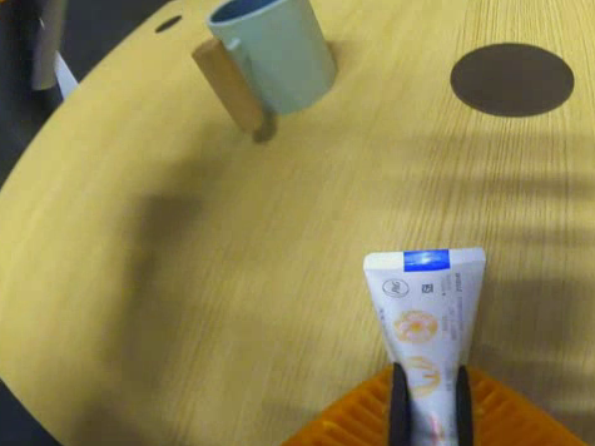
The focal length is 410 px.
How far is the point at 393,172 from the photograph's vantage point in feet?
0.745

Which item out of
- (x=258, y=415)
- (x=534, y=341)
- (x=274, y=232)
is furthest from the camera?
(x=274, y=232)

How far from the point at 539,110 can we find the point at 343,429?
22.7 centimetres

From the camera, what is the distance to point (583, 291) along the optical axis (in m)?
0.146

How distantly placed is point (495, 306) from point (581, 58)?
0.222m

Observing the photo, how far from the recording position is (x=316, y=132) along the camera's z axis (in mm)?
272

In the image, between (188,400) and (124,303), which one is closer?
(188,400)

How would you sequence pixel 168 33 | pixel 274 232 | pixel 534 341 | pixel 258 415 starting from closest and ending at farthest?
1. pixel 534 341
2. pixel 258 415
3. pixel 274 232
4. pixel 168 33

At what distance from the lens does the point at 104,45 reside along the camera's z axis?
2.417 ft

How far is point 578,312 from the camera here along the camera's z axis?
14.2 centimetres

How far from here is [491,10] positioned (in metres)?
0.283

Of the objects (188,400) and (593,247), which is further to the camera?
(188,400)

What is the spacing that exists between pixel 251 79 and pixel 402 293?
0.703 feet

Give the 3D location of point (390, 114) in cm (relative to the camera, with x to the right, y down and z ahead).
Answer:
(6.0, -8.2, 25.4)

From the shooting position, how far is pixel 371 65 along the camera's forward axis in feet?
0.962

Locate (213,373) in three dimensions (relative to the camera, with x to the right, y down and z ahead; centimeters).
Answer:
(-5.2, 9.3, 20.7)

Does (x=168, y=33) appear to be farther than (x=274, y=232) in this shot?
Yes

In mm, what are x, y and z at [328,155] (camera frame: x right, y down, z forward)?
(19, -49, 255)

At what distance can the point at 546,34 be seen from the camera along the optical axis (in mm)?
241

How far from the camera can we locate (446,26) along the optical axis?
0.949 feet

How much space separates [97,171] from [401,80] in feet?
1.030

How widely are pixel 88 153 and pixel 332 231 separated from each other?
0.343m

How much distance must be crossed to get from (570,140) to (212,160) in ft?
0.821
